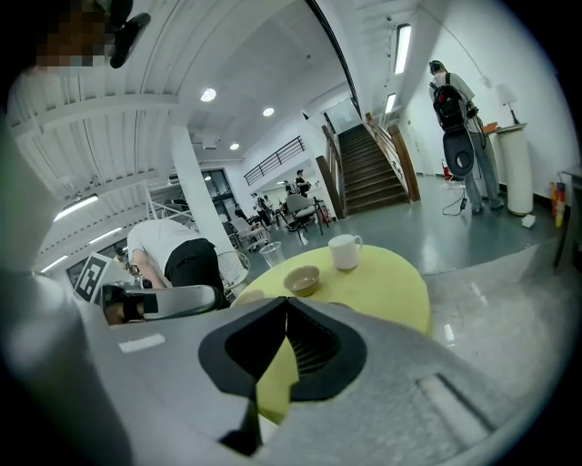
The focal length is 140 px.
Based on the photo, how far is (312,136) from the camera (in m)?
2.62

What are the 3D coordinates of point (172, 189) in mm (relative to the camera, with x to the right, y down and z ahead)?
(-1633, -572, 1580)

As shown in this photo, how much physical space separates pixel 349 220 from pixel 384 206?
0.72 metres

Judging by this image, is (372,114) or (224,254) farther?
(372,114)

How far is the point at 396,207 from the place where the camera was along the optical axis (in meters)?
1.87

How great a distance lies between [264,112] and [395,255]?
23.570ft

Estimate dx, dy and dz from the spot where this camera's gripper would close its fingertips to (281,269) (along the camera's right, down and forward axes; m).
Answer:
(-0.017, 0.113, 0.452)

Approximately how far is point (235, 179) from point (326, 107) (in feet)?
19.60

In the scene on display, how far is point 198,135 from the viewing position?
4.83 m

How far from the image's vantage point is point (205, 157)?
6.30 metres

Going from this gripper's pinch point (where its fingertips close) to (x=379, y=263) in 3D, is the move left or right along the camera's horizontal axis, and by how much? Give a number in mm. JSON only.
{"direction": "right", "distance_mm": 283}

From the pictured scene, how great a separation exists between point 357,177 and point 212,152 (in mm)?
7129

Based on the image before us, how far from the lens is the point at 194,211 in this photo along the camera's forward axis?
5.064 ft

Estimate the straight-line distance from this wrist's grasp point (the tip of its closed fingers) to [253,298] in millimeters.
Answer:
350

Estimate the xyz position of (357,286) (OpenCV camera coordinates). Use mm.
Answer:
(183, 146, 320)

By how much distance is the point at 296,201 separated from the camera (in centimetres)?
210.0

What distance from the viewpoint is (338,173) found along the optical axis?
10.691 ft

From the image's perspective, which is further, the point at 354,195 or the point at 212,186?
the point at 212,186

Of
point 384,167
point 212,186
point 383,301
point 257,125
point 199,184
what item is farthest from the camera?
point 212,186

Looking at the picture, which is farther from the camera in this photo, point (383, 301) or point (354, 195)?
point (354, 195)

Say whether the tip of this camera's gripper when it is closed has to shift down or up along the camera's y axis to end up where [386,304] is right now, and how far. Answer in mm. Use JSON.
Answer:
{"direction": "down", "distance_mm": 104}

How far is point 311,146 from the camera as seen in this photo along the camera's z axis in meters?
2.37

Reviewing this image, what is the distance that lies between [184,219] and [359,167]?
12.881 ft

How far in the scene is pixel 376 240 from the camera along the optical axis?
4.456 feet

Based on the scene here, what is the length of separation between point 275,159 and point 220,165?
316.9 centimetres

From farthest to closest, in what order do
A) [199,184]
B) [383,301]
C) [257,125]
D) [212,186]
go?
1. [212,186]
2. [257,125]
3. [199,184]
4. [383,301]

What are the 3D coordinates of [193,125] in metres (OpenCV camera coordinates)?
(-3.852, -4.303, 4.157)
